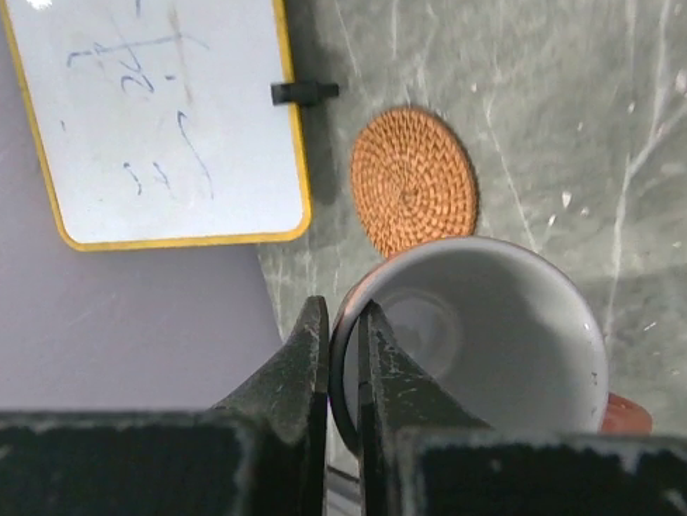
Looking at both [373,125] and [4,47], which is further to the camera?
[4,47]

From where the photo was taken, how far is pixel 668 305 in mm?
226

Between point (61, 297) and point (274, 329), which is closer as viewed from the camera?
point (61, 297)

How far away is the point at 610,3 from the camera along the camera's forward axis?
20.9 cm

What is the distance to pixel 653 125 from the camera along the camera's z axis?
0.210 m

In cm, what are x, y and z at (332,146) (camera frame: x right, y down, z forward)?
(-0.7, -7.5, 37.1)

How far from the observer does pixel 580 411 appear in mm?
141

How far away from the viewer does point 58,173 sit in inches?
16.29

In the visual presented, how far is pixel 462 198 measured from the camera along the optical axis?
0.946 feet

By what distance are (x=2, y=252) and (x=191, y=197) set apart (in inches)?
6.28

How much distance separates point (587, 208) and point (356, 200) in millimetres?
155

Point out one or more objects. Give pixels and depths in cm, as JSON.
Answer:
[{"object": "round cork coaster", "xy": [412, 179], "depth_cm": 31.2}, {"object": "cup", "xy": [496, 325], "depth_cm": 16.7}]

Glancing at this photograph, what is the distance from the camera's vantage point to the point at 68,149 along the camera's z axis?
0.405 meters

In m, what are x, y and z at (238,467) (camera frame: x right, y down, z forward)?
(-0.007, 0.015, 0.039)

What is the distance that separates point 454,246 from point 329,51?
245 mm

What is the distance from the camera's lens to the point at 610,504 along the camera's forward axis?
0.037 meters

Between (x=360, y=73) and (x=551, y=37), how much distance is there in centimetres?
12.8

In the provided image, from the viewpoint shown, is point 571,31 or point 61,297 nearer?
point 571,31
